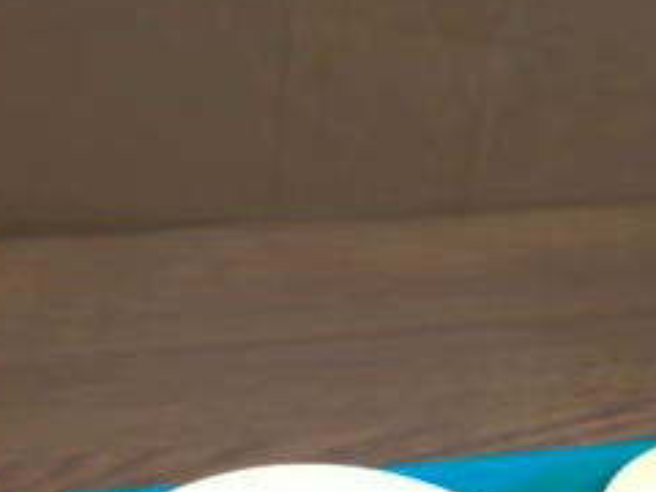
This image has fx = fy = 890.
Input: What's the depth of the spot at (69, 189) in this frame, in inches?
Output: 23.4 in
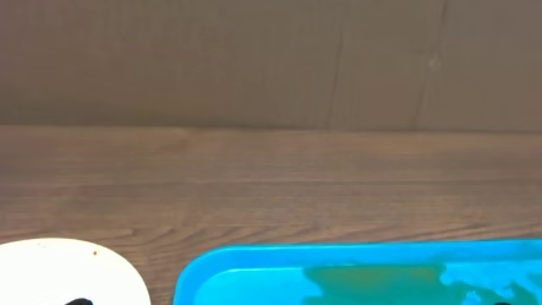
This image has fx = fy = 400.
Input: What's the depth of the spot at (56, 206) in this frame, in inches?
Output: 16.5 in
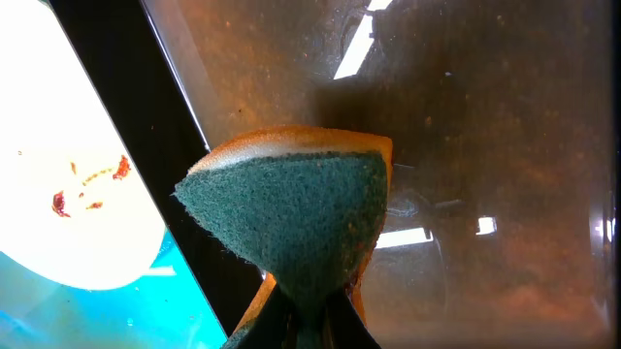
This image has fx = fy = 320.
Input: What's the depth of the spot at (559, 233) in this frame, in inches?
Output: 5.2 in
